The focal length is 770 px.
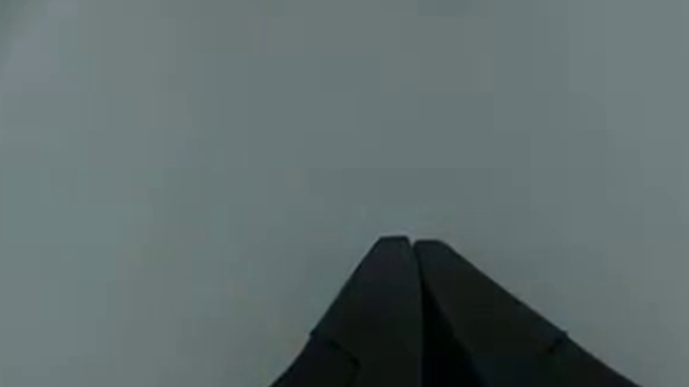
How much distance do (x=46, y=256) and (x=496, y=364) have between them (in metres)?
0.15

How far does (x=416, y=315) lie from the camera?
0.269ft

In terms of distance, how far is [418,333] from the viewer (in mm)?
78

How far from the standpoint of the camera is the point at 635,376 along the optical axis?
0.17 meters

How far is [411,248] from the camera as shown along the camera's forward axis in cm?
10.4

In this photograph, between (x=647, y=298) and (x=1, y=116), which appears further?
(x=1, y=116)

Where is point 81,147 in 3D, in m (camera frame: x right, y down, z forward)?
(-0.070, -0.012, 0.202)

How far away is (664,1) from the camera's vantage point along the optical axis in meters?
0.19

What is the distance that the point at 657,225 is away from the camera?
7.06 inches

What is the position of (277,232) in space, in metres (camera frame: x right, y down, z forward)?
(-0.017, 0.009, 0.190)

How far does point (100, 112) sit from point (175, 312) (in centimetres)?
5.8

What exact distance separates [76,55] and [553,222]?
134 mm

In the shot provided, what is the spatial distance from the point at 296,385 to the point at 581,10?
0.513 ft

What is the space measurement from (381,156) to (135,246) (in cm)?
6.6

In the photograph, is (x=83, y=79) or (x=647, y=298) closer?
(x=647, y=298)

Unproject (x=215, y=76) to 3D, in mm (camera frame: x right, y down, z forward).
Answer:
(-34, -31, 202)

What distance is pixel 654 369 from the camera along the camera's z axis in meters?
0.17

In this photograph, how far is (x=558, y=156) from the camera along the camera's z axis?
186 millimetres

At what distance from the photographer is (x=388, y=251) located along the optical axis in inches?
4.06

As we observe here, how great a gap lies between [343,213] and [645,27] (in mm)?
90
